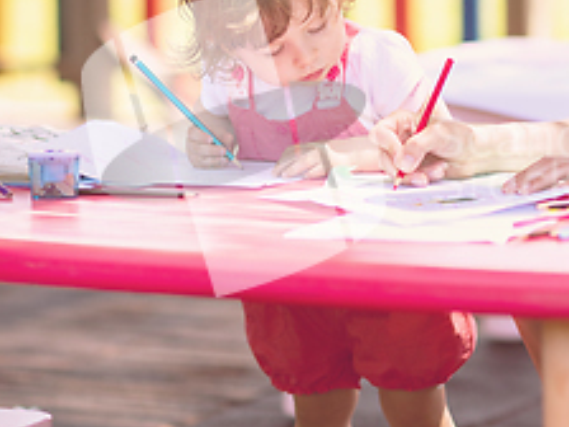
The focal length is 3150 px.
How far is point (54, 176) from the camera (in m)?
3.282
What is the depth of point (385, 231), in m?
3.034
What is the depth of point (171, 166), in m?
3.402
